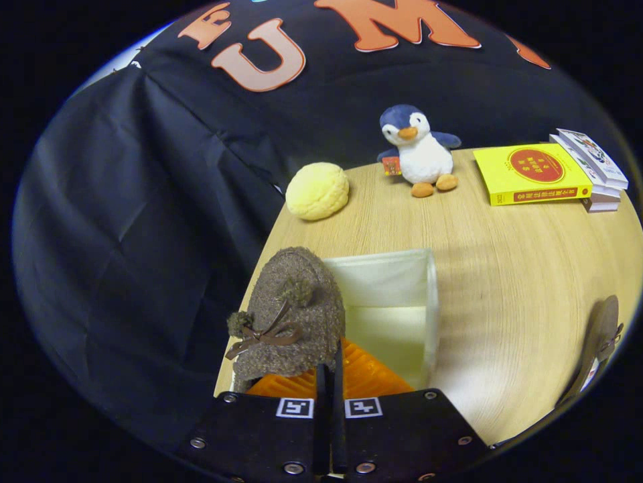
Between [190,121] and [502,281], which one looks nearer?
[502,281]

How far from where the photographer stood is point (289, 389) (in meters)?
0.078

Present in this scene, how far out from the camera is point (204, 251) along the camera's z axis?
78.7cm

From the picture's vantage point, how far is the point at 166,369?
0.491 metres

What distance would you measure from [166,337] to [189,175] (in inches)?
27.97

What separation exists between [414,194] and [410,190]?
0.027 meters

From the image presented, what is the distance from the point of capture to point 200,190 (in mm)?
796

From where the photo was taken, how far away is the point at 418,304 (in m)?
0.256

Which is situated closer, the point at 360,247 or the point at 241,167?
the point at 360,247

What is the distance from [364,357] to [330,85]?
703mm

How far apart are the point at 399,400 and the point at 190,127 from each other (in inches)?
40.14

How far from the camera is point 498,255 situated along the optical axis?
270 millimetres

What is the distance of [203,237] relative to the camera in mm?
803

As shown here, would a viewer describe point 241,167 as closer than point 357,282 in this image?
No

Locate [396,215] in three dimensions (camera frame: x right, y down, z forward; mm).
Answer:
(154, -62, 431)

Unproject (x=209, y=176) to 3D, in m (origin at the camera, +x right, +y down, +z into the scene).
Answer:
(-0.461, -0.313, 0.790)

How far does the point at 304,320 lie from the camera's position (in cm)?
12.5

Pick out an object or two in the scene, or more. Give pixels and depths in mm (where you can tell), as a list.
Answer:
- wooden table (498, 282): 246 mm
- yellow round cushion (317, 191): 468 mm
- plush penguin (421, 151): 366 mm
- yellow book (528, 174)
- brown fuzzy shoe (291, 314)
- open white box (394, 295): 251 mm
